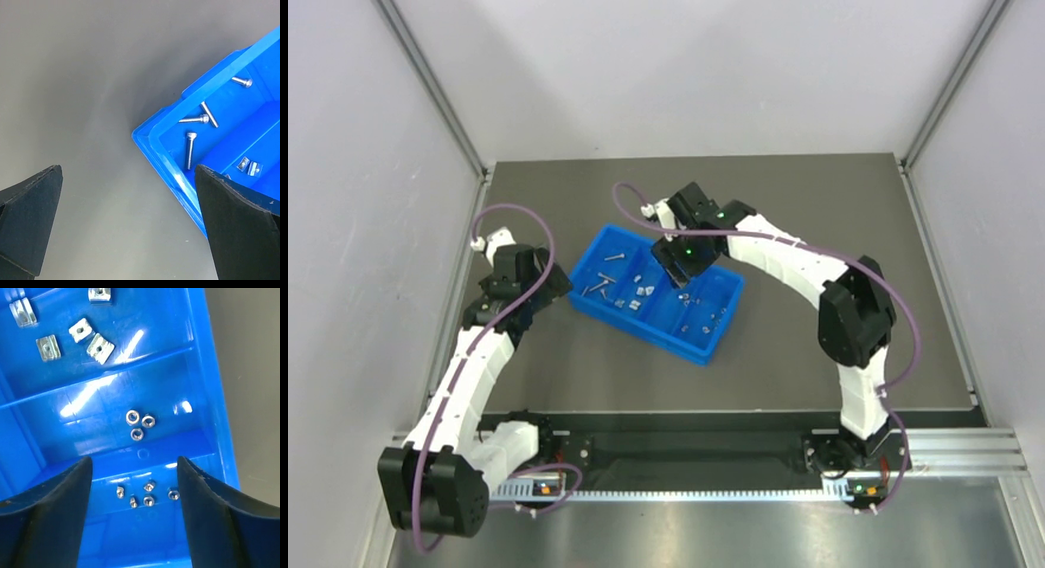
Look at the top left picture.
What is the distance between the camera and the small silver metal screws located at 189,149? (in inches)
11.4
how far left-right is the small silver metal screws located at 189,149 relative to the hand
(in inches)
right 3.1
